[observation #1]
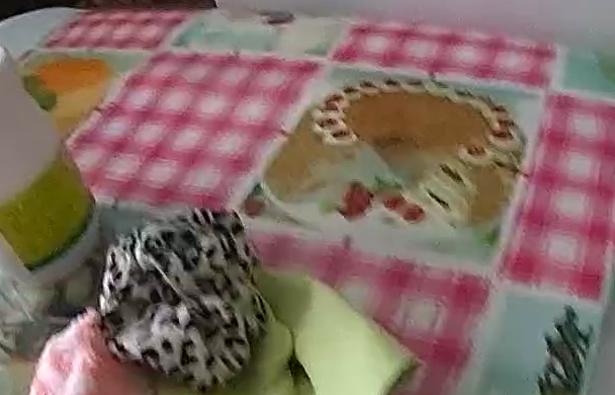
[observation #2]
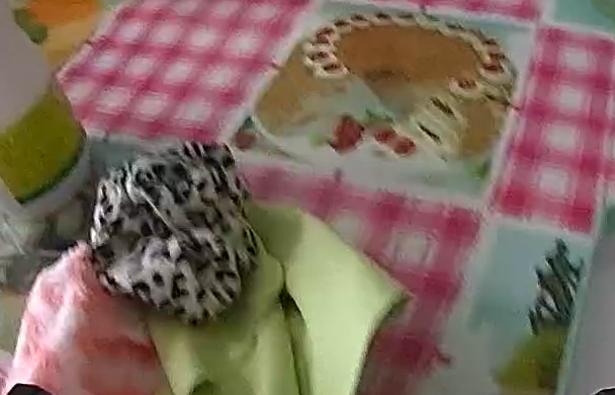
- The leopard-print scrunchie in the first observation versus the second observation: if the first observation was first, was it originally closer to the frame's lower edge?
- yes
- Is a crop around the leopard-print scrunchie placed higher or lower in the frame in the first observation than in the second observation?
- lower
